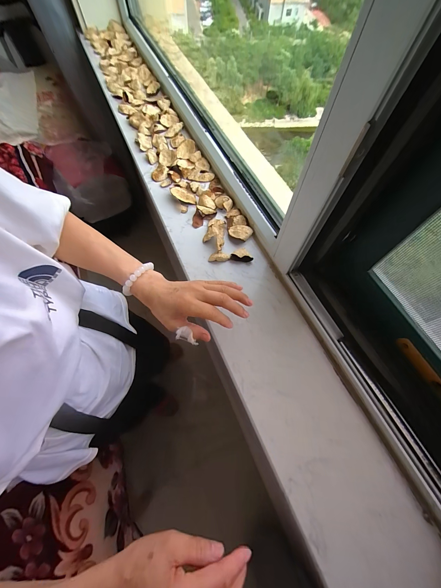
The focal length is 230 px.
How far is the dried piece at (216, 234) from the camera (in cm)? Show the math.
Opposite edges: (225, 223), (216, 249)
Actual span ≈ 5.4 cm
Apparent span = √((225 - 216)² + (249 - 223)²) = 28 px
Distance from the camera = focal length × actual span / apparent span = 230 × 5.4 / 28 = 44.4 cm
